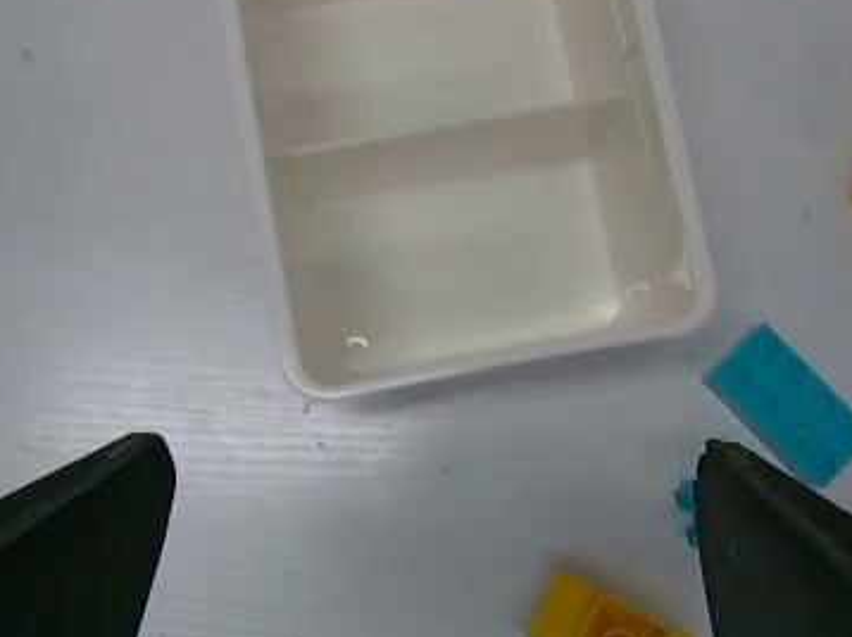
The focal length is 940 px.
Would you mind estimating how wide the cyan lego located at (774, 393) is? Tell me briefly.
To fit around the cyan lego located at (774, 393), the fingers should spread 0.034 m.
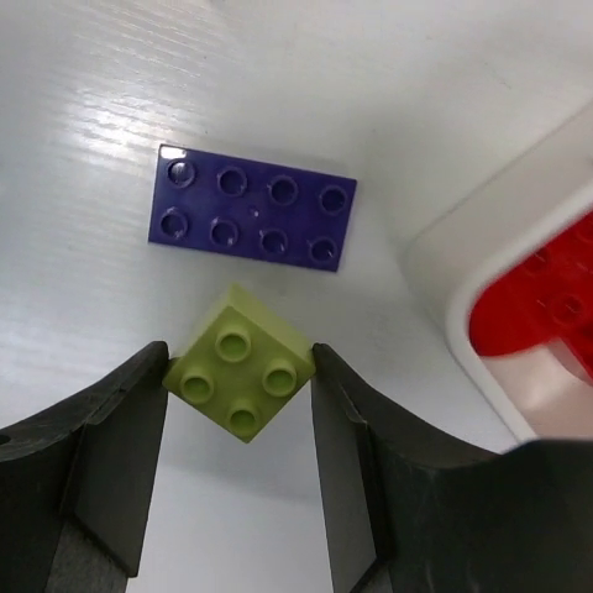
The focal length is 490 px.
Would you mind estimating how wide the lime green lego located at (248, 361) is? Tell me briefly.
To fit around the lime green lego located at (248, 361), the fingers should spread 0.032 m.
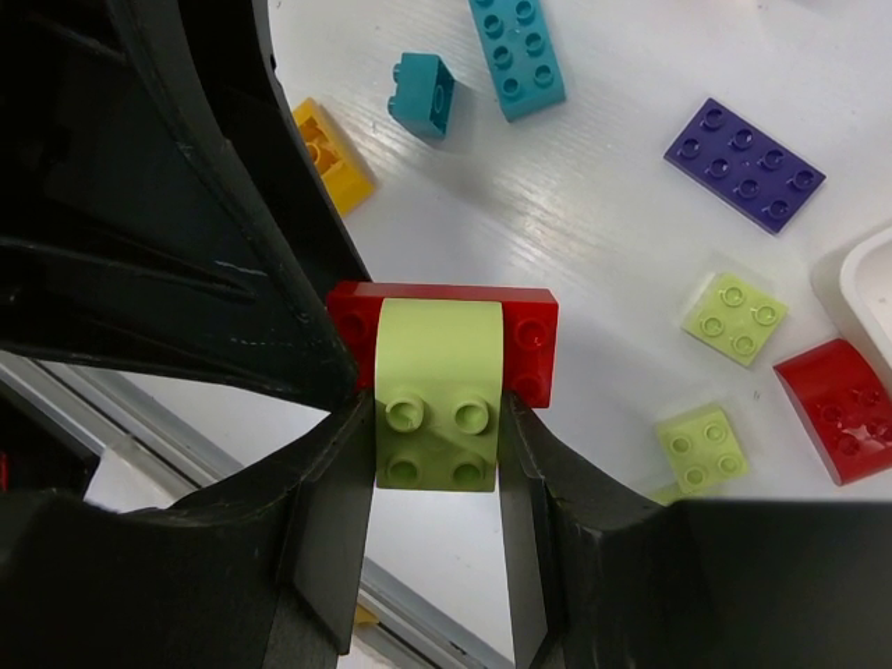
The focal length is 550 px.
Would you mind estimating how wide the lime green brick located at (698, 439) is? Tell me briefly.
To fit around the lime green brick located at (698, 439), the fingers should spread 0.032 m.
